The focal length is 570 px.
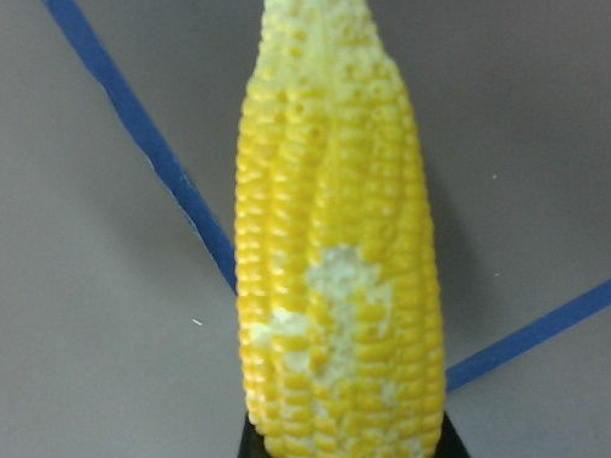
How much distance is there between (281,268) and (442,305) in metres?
0.13

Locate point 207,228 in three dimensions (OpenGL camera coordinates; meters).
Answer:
(-0.039, 0.000, -0.226)

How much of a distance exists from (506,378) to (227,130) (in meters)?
0.15

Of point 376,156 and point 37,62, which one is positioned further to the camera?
point 37,62

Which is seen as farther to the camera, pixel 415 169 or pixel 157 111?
pixel 157 111

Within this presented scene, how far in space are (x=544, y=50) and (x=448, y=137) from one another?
0.156ft

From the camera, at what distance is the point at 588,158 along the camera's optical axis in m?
0.22

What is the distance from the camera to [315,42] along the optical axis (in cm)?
12.2

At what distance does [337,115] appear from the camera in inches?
4.68

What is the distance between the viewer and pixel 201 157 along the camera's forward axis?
221 millimetres

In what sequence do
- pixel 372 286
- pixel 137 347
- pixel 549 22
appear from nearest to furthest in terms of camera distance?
pixel 372 286 < pixel 549 22 < pixel 137 347

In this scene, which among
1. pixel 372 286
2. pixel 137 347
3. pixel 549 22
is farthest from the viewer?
pixel 137 347

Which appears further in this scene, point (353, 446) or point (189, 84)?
point (189, 84)

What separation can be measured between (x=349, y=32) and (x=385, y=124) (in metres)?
0.02

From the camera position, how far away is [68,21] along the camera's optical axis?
0.21 m

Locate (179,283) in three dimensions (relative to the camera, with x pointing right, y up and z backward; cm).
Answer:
(-5.1, -2.2, -23.0)

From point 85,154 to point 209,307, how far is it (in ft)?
0.26

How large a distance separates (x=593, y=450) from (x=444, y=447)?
0.15 meters

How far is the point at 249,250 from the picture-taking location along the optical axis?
0.421 feet

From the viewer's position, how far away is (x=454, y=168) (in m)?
0.22

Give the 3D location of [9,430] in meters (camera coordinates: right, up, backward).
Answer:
(-0.128, -0.087, -0.241)

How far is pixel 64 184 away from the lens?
222 mm

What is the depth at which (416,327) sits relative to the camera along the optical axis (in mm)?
125
